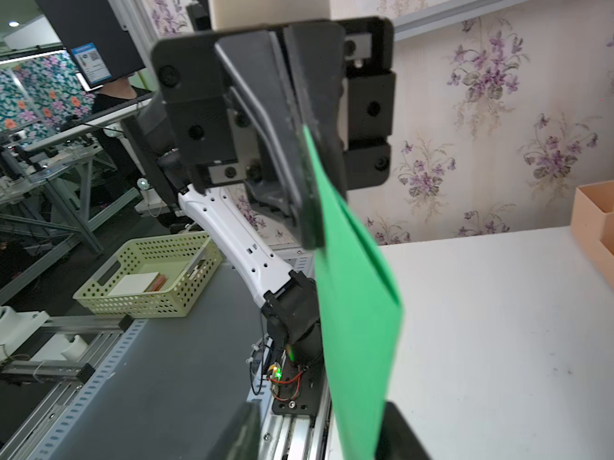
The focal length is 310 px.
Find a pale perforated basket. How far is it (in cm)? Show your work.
Position in the image: (166, 258)
Opposite edges: (90, 278), (213, 273)
Size in the image = √((213 - 90)² + (278 - 273)²) = 123 px
Physical size ≈ 31.4 cm
Distance from the camera = focal length × physical size / size in the image = 310 × 31.4 / 123 = 79.1 cm
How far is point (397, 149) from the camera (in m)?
0.639
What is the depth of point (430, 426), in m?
0.398
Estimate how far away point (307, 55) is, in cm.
10.1
